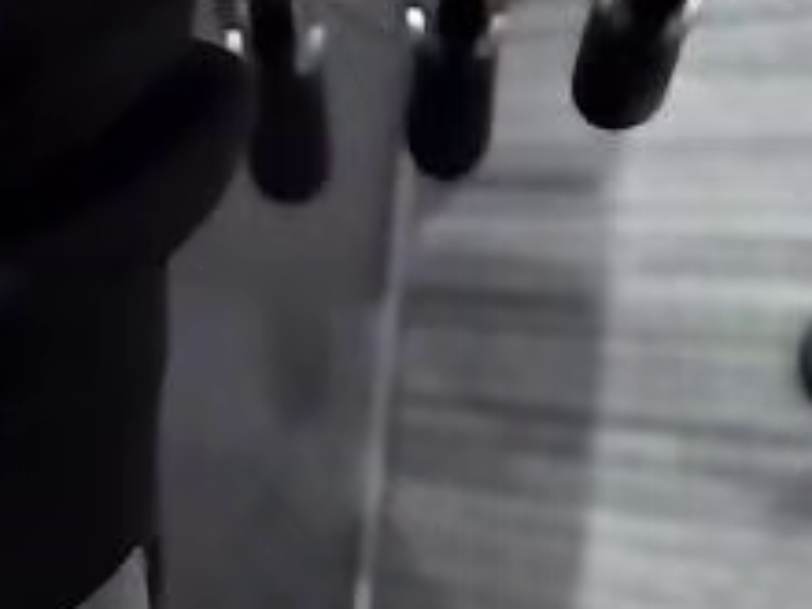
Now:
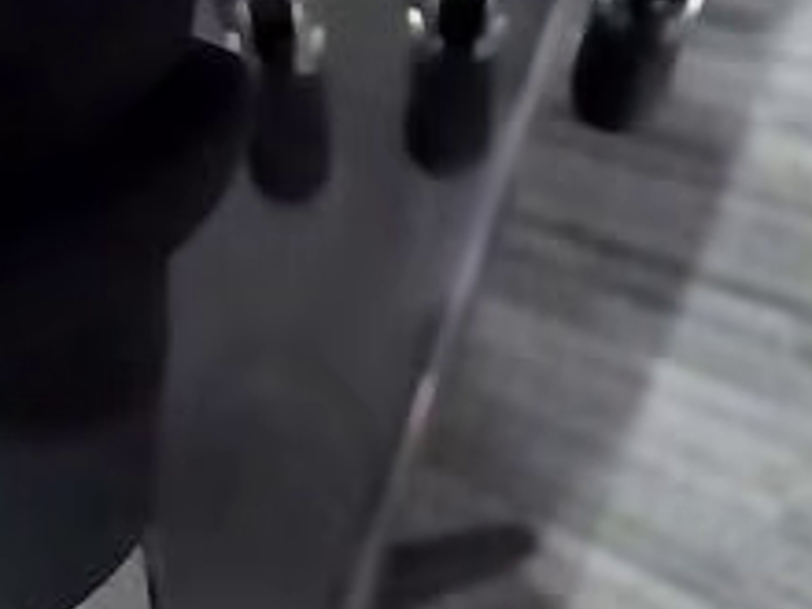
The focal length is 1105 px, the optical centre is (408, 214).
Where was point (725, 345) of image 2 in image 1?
[643, 480]
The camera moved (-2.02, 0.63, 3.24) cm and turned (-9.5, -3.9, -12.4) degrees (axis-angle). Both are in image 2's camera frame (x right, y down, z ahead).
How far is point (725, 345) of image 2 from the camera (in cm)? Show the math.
Match in image 1: (643, 480)
Lens distortion: small
Corrected for the turn = (643, 480) rotated by (9.5, 3.9, 12.4) degrees = (672, 347)
Parallax in x = 672 − 725 = -53 px
Pixels from centre = 672 − 408 = 264 px
Depth = (focal length × move right − pixels from centre × move ahead) / parallax = (1105 × (-2.02) − 264 × 3.24) / (-53) = (-2232.1 − 855.36) / (-53) = -3087.46 / (-53) = 58.3 cm
